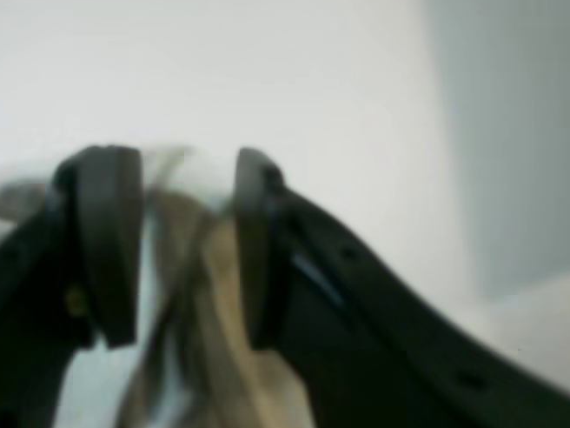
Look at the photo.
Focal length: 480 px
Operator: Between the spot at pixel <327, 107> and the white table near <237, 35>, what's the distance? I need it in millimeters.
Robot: 45
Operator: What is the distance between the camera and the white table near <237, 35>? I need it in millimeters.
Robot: 182
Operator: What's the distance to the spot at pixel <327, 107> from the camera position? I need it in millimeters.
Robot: 177
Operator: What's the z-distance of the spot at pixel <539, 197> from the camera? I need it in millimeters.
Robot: 179
